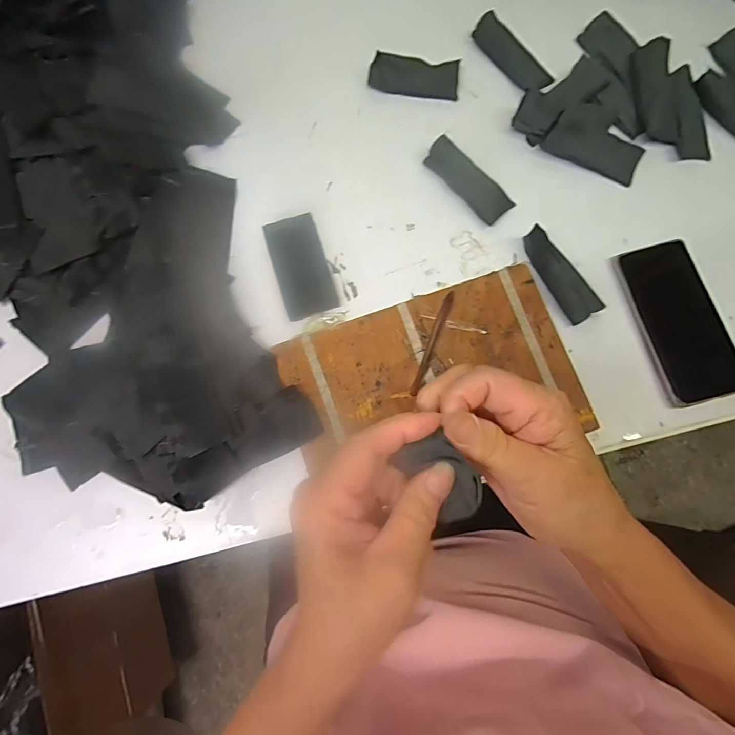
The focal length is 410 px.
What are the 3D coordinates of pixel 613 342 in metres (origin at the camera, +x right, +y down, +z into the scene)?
(0.245, -0.025, 0.404)

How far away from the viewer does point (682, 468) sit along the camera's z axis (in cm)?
108.6

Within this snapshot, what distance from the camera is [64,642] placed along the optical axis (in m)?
0.66

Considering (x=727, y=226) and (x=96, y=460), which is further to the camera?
(x=727, y=226)

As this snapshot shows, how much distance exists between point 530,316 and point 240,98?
414 millimetres

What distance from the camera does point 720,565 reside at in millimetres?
792

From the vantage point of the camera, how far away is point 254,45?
495 mm

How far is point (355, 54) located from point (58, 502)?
0.59 meters

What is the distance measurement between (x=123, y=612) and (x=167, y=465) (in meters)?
0.61

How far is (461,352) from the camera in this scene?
394 mm

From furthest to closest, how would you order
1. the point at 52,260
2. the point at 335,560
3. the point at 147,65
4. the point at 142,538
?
the point at 147,65, the point at 52,260, the point at 142,538, the point at 335,560

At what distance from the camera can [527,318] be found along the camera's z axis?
1.315 ft

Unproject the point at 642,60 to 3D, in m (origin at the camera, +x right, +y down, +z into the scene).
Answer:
(0.303, -0.337, 0.445)

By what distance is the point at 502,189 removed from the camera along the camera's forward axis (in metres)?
0.44

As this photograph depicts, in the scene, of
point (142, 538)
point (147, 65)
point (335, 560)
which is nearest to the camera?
point (335, 560)

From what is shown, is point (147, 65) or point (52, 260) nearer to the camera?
point (52, 260)

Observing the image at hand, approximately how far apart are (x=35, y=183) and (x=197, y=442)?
320 millimetres

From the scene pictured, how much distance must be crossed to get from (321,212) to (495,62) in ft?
0.91

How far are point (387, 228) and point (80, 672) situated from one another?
86.6 cm

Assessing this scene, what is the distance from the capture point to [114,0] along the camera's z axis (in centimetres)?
47.8

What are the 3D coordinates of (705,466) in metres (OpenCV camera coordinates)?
(0.904, 0.265, 1.084)

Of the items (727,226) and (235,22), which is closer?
(727,226)

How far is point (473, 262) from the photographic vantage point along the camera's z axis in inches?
16.89
